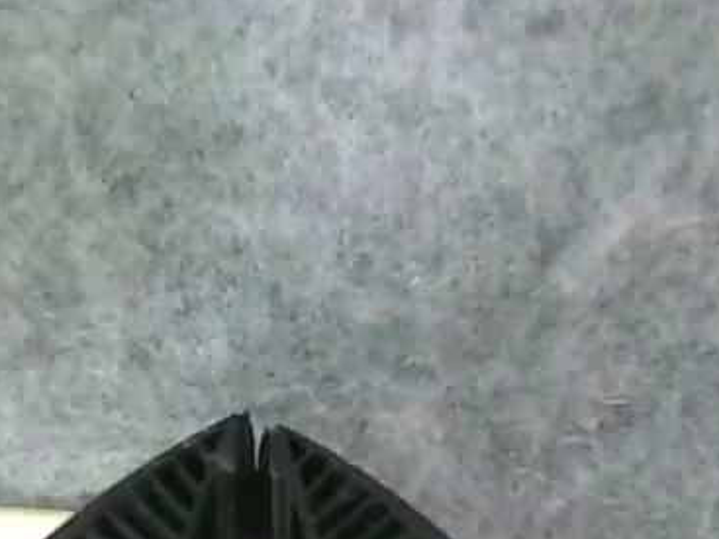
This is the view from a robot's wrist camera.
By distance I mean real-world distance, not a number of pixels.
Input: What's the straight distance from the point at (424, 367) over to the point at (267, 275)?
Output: Roughly 2.8 cm
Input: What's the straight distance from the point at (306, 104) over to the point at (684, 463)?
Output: Roughly 8.0 cm
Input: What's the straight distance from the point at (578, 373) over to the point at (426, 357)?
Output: Roughly 2.4 cm
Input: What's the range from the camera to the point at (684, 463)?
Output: Roughly 14.2 cm
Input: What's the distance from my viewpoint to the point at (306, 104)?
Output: Roughly 13.5 cm
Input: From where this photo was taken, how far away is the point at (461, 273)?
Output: Roughly 13.8 cm
